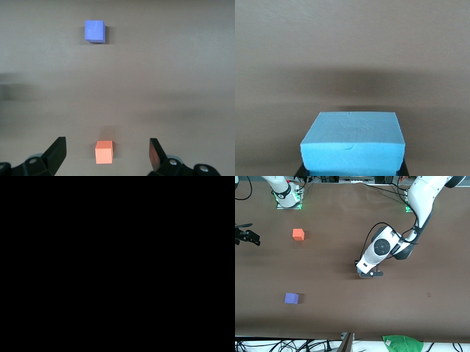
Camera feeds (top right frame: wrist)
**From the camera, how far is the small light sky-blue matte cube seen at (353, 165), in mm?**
144 millimetres.

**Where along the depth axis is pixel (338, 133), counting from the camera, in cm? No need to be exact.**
16 centimetres.

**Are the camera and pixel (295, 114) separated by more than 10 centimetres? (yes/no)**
Yes.

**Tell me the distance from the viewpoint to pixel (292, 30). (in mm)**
222 millimetres.

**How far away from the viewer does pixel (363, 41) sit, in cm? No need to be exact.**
23 centimetres.

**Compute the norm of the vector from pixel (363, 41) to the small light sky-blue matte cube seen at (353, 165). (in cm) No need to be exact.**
13 centimetres.

